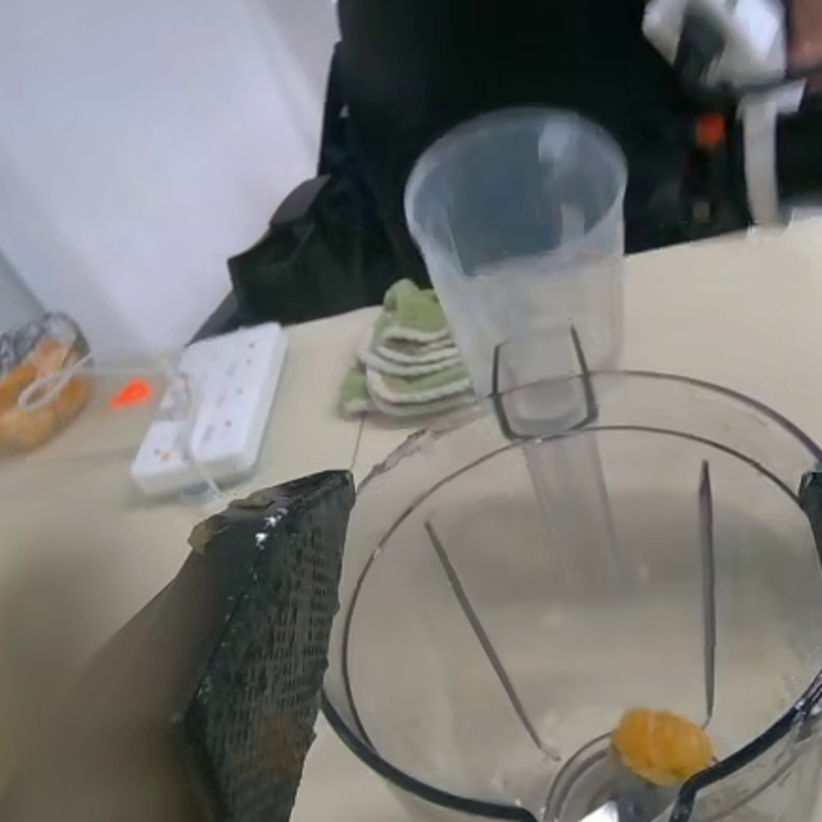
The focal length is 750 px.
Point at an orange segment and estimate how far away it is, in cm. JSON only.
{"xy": [662, 745], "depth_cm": 26.7}
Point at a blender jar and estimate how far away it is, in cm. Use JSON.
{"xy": [443, 584], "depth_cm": 23.3}
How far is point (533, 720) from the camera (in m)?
0.33
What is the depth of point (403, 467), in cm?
21.8
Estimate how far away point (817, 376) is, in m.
0.48
